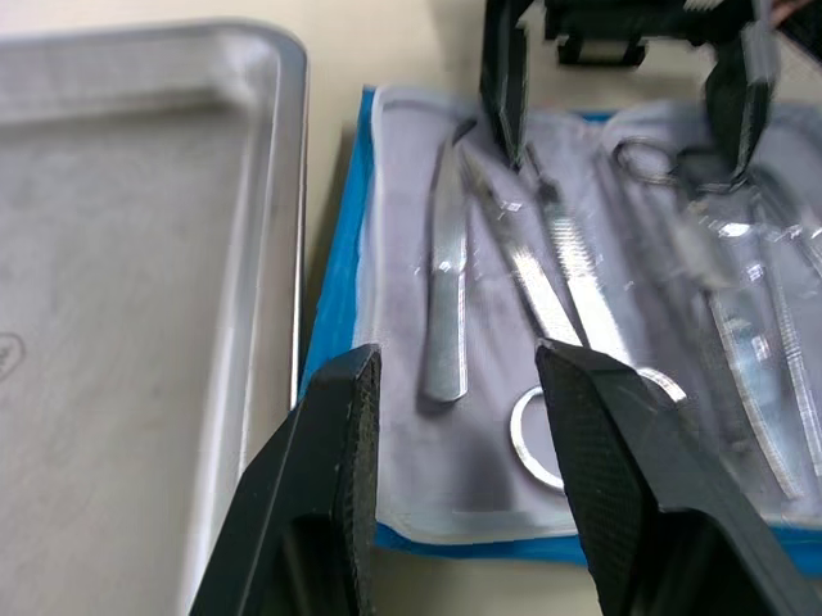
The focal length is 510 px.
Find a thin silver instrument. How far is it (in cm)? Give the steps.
Position in the image: (446, 365)
Edge pixels: (430, 260), (466, 262)
Size in pixels = √((466 − 430)² + (262 − 260)²) = 36 px
Real size ≈ 1.0 cm
Depth = focal length × real size ÷ size in pixels = 510 × 1.0 ÷ 36 = 14.2 cm
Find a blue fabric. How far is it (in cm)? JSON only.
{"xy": [332, 336], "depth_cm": 12.6}
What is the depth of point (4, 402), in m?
0.143
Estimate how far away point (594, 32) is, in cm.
20.0
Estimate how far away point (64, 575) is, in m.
0.114
